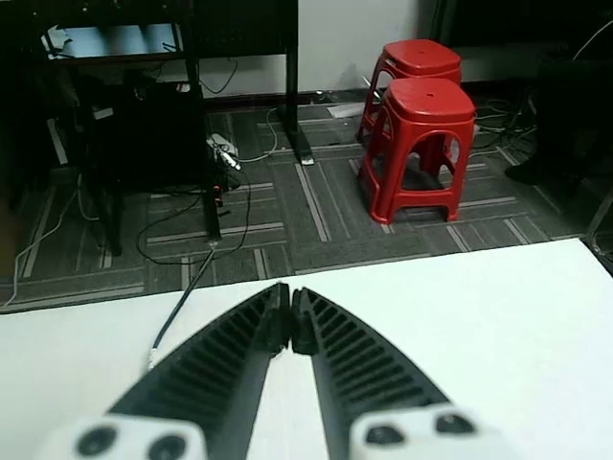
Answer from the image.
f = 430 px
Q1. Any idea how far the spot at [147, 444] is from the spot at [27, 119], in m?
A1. 2.053 metres.

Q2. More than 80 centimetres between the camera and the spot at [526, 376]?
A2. No.

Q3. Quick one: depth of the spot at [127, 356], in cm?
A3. 40.6 centimetres.

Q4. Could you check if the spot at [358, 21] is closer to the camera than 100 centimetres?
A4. No.

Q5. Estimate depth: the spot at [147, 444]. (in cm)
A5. 7.1 centimetres.

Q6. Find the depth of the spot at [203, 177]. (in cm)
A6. 150.0 centimetres.

